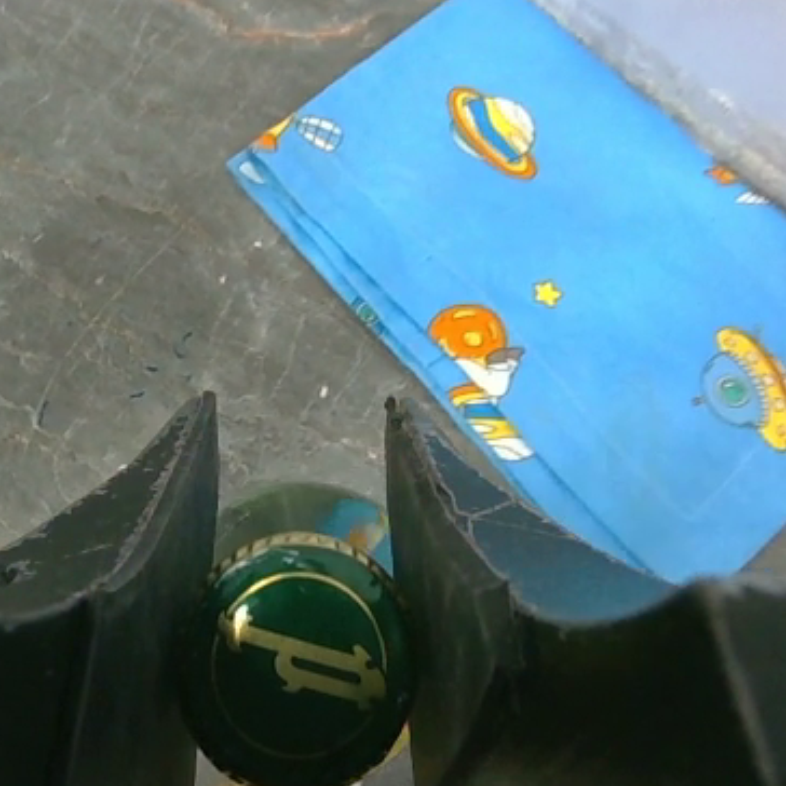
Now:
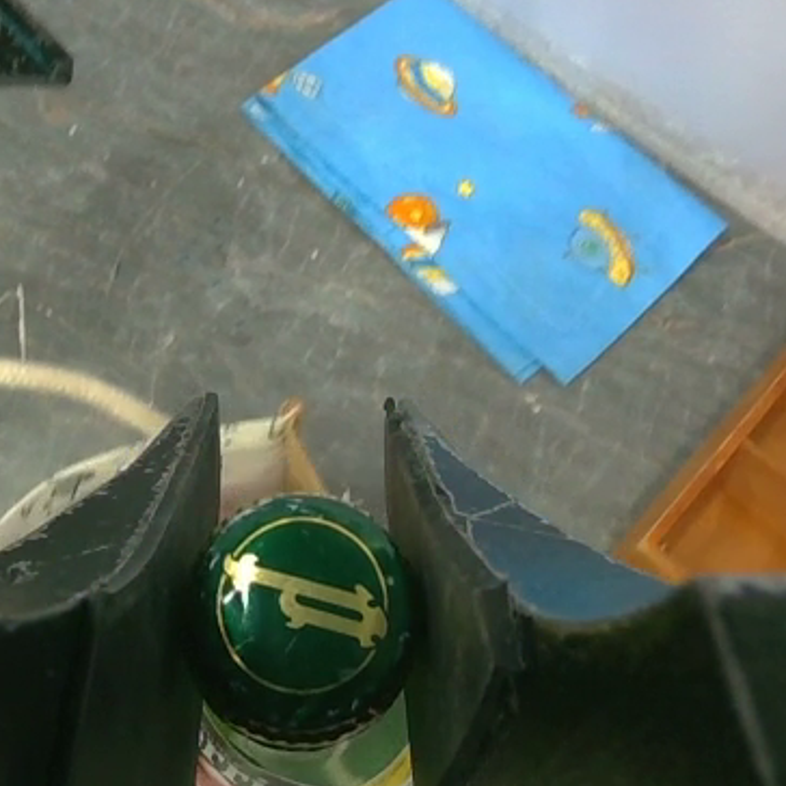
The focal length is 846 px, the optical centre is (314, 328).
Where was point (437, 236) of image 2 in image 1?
[503, 371]
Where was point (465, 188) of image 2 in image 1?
[546, 294]
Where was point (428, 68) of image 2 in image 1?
[496, 104]
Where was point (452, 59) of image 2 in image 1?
[531, 91]
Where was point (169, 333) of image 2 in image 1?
hidden
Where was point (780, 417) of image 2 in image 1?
out of view
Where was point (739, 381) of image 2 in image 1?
out of view
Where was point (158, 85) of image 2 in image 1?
[115, 130]
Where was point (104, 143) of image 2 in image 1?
[36, 218]
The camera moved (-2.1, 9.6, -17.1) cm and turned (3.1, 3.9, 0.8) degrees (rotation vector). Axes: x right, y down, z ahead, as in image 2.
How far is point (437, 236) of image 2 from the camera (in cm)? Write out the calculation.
Match in image 1: (503, 371)
Lens distortion: small
Corrected for the turn = (503, 371) rotated by (-3.1, -3.9, -0.8) degrees = (445, 414)
Parallax in y = 414 - 236 = 178 px
Pixels from centre = 414 - 328 = 86 px
Depth = (focal length * move down - pixels from centre * move ahead) / parallax = (846 * 9.6 - 86 * (-17.1)) / 178 = (8121.6 - (-1470.6)) / 178 = 9592.2 / 178 = 53.9 cm
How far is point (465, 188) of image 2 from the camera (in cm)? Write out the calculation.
Match in image 1: (546, 294)
Lens distortion: small
Corrected for the turn = (546, 294) rotated by (-3.1, -3.9, -0.8) degrees = (485, 337)
Parallax in y = 337 - 188 = 149 px
Pixels from centre = 337 - 328 = 9 px
Depth = (focal length * move down - pixels from centre * move ahead) / parallax = (846 * 9.6 - 9 * (-17.1)) / 149 = (8121.6 - (-153.9)) / 149 = 8275.5 / 149 = 55.5 cm
